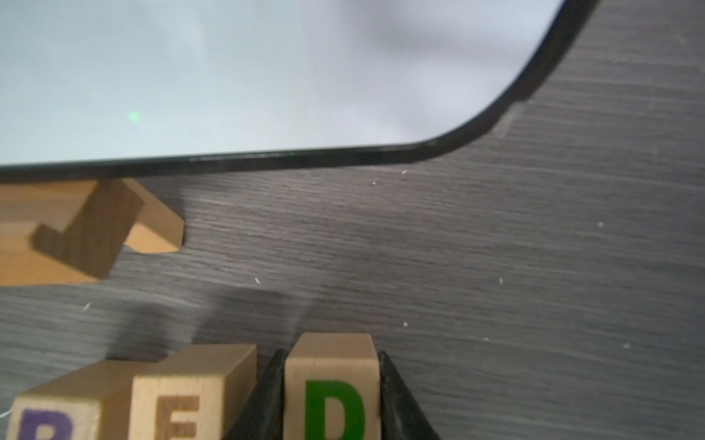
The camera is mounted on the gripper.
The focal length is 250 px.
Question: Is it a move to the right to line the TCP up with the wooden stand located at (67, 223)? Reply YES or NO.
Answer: NO

